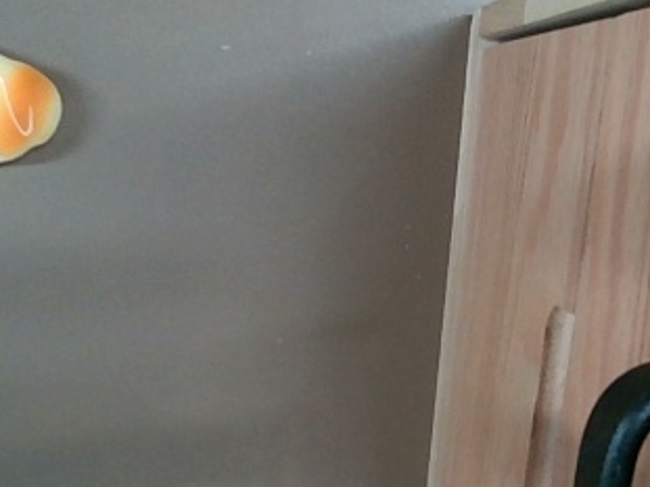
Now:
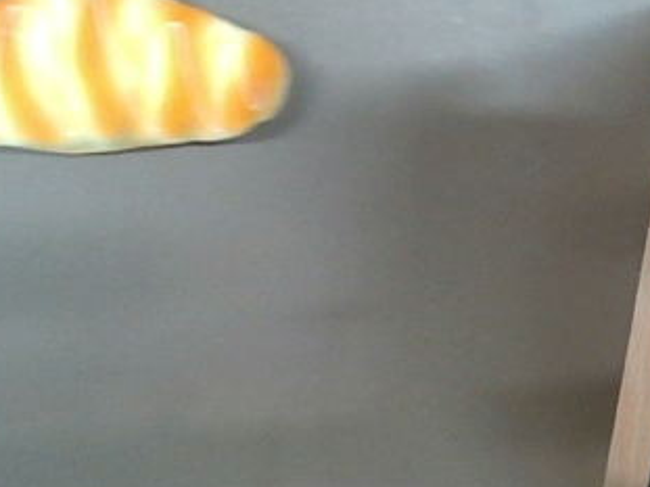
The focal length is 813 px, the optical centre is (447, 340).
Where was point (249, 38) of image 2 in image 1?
[16, 68]
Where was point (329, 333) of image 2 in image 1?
[125, 339]
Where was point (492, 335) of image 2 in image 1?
[284, 337]
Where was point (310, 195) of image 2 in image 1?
[97, 211]
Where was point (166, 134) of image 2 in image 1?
out of view
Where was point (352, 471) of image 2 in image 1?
[159, 468]
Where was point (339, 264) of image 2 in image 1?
[130, 275]
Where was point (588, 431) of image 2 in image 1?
[386, 424]
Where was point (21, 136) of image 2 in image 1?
out of view
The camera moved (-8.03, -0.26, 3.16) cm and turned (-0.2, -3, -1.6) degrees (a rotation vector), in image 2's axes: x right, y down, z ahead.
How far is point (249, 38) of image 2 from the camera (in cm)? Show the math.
In image 1: (16, 68)
Lens distortion: small
Without the rotation = (16, 68) rotated by (0.2, 3, 1.6) degrees = (76, 61)
Disparity in x = 76 − 249 = -173 px
Pixels from centre = 76 − 447 = -371 px
Depth = (focal length × move right − pixels from centre × move ahead) / disparity = (813 × (-8.03) − (-371) × 3.16) / (-173) = (-6528.39 − (-1172.36)) / (-173) = -5356.03 / (-173) = 31.0 cm
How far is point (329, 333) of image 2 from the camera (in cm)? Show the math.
In image 1: (125, 339)
Lens distortion: small
Without the rotation = (125, 339) rotated by (0.2, 3, 1.6) degrees = (173, 328)
Disparity in x = 173 − 329 = -156 px
Pixels from centre = 173 − 447 = -274 px
Depth = (focal length × move right − pixels from centre × move ahead) / disparity = (813 × (-8.03) − (-274) × 3.16) / (-156) = (-6528.39 − (-865.84)) / (-156) = -5662.55 / (-156) = 36.3 cm
